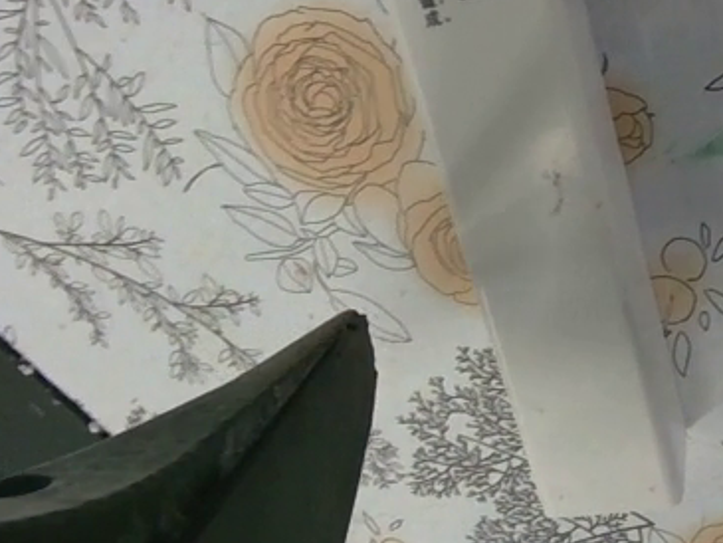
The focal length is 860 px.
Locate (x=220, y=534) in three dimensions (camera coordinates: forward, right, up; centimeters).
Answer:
(9.0, -1.3, -2.5)

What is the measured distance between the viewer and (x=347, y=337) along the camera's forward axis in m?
0.135

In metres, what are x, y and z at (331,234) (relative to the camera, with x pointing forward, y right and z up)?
(0.193, -0.006, 0.008)

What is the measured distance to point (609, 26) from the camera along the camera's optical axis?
0.150 metres

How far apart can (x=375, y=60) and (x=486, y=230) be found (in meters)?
0.044

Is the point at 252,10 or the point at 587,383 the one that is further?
the point at 252,10

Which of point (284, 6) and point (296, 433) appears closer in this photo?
point (296, 433)

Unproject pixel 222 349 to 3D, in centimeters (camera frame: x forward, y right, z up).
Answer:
(21.9, -3.1, -1.8)

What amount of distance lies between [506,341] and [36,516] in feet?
0.340

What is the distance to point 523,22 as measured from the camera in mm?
132

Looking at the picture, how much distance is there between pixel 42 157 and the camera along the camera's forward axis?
0.213 m

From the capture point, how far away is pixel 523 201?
14.5 cm

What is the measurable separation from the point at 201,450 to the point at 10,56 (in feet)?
0.466

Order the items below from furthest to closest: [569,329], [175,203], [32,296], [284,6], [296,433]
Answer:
1. [32,296]
2. [175,203]
3. [284,6]
4. [569,329]
5. [296,433]

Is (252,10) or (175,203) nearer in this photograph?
(252,10)

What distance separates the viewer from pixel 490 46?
13.5cm

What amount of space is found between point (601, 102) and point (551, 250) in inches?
1.11

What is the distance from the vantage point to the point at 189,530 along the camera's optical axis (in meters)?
0.083

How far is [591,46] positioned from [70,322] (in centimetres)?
14.9

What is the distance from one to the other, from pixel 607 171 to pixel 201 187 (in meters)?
0.095

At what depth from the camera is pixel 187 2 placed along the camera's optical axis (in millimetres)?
182

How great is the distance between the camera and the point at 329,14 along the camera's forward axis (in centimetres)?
17.1

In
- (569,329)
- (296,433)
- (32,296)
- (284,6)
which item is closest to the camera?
(296,433)
